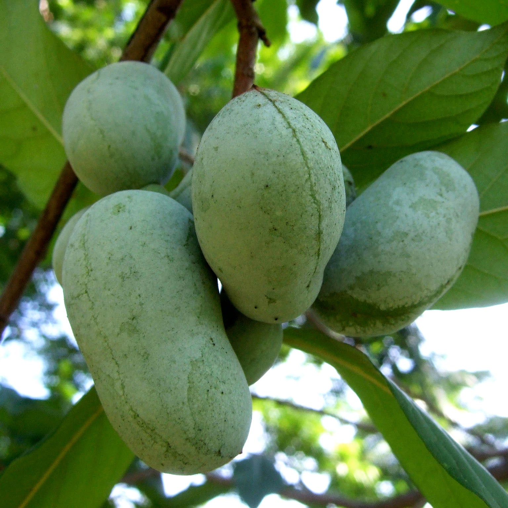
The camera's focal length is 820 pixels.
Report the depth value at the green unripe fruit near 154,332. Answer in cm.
About 29.3 centimetres
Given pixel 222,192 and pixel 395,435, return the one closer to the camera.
Pixel 222,192
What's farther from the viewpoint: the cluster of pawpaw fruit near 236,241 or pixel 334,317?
Pixel 334,317
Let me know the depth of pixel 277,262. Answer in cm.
About 29.3 centimetres
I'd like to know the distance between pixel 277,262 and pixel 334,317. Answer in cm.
About 7.3 centimetres
